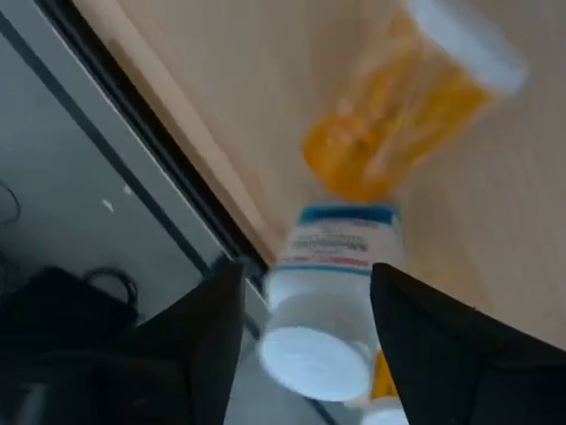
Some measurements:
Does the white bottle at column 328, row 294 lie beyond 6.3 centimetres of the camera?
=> Yes.
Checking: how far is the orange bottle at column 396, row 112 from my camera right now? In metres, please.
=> Around 0.118 metres.
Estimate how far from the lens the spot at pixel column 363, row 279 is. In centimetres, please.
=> Around 13.8 centimetres.
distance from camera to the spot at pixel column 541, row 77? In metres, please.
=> Around 0.134 metres.
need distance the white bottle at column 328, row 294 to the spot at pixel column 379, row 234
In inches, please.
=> Around 1.6 inches.
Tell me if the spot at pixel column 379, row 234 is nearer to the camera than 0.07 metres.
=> No.
